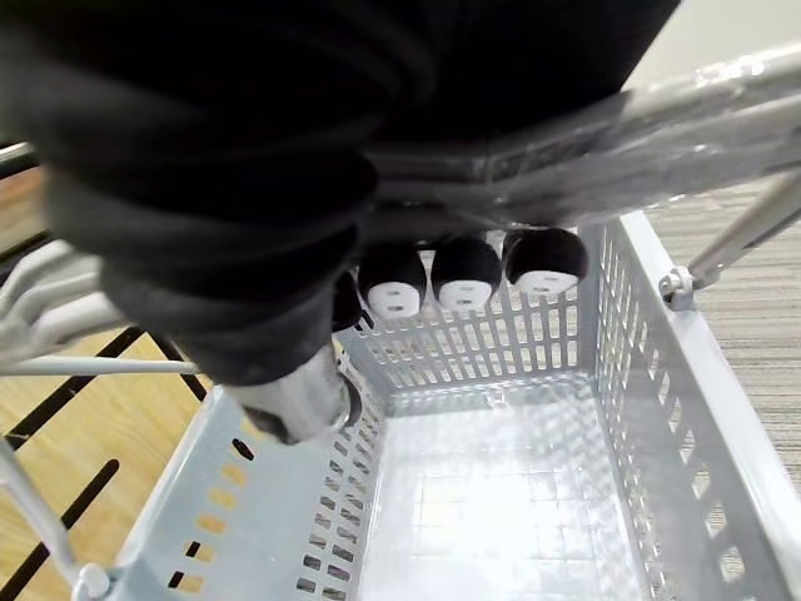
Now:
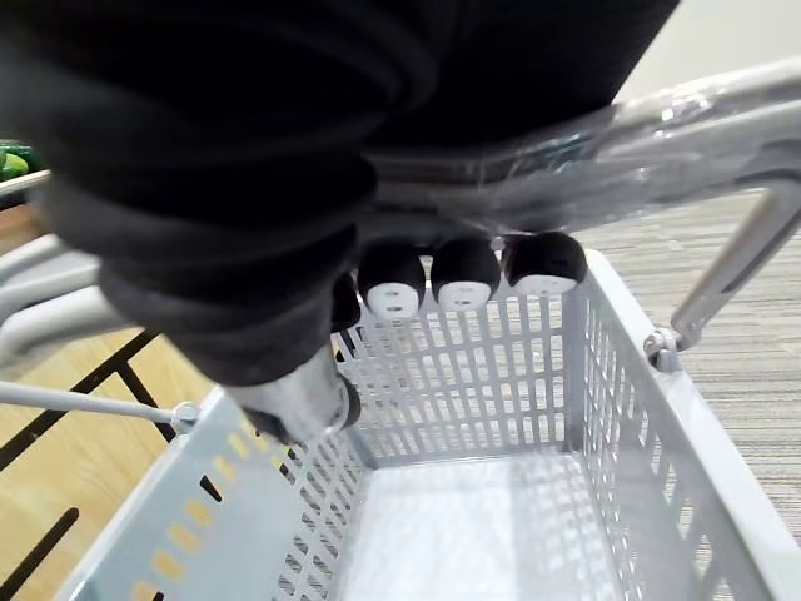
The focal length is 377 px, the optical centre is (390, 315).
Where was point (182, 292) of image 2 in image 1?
on the gripper
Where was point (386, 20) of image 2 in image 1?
on the gripper
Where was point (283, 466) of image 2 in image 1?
hidden
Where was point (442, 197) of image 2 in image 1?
on the gripper
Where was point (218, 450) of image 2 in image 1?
hidden
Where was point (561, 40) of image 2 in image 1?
on the gripper
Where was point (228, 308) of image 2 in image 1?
on the gripper
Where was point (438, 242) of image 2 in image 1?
on the gripper
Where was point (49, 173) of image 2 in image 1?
on the gripper
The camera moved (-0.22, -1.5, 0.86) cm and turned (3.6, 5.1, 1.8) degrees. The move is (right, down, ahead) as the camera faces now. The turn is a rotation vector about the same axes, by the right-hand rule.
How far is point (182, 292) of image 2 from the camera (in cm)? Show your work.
Match in image 1: it moves with the camera, so can't triangulate
Depth: about 6.0 cm
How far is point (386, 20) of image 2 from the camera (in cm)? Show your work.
Match in image 1: it moves with the camera, so can't triangulate
Depth: about 4.7 cm
